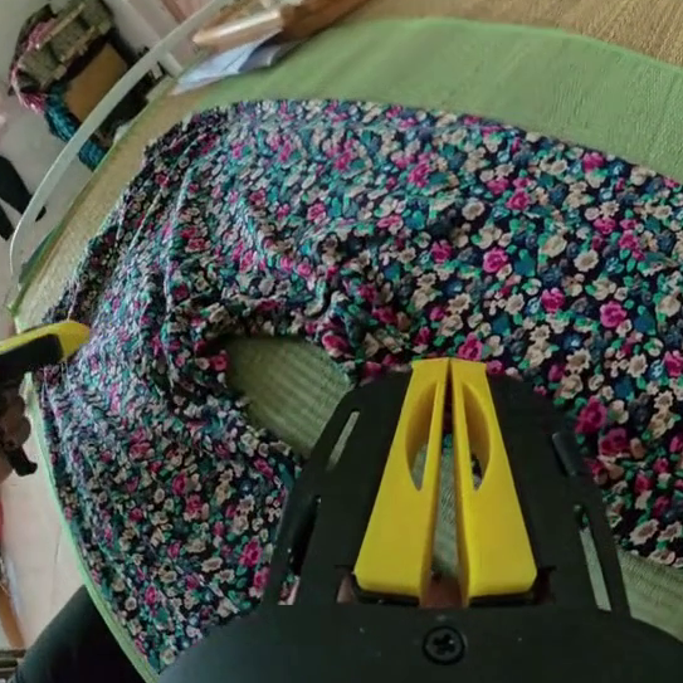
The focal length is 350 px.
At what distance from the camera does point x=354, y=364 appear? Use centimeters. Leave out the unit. 16.0
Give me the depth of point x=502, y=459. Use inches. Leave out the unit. 2.9
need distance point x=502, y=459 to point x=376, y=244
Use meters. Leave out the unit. 0.132
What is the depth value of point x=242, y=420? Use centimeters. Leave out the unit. 19.2
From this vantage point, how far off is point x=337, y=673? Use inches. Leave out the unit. 1.5
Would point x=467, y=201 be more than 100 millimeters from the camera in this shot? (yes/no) yes
